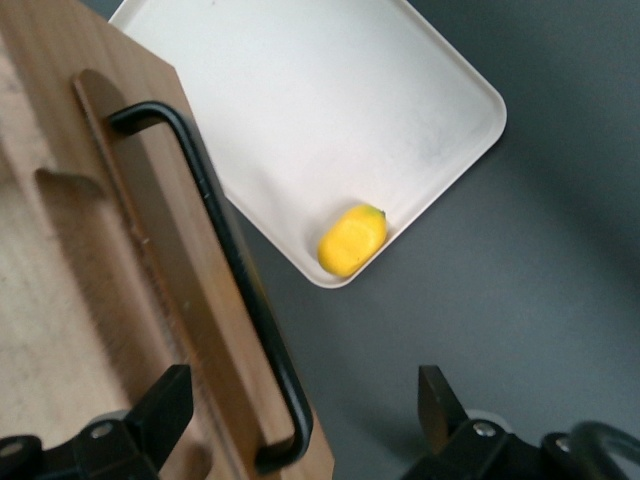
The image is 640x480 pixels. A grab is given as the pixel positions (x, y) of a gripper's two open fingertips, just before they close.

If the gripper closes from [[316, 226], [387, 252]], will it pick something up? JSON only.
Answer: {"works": true}

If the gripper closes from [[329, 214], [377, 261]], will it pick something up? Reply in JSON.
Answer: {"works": true}

